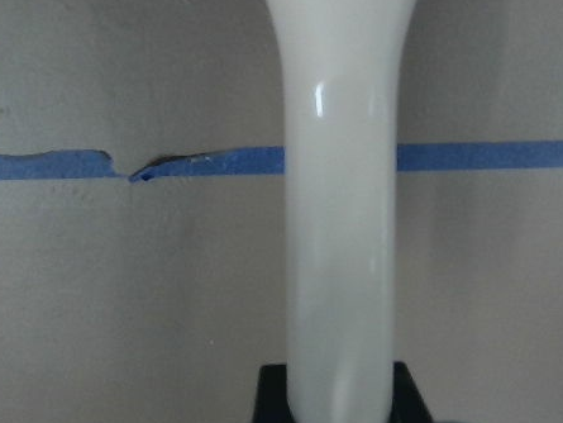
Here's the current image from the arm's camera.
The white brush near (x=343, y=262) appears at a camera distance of 13.5 cm.
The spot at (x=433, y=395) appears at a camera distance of 24.7 cm.
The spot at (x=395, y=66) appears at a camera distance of 13.4 cm.
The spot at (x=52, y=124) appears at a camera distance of 18.2 cm.
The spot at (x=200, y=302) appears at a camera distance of 21.9 cm.
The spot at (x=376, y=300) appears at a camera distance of 13.8 cm.
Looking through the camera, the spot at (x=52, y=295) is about 21.4 cm away.
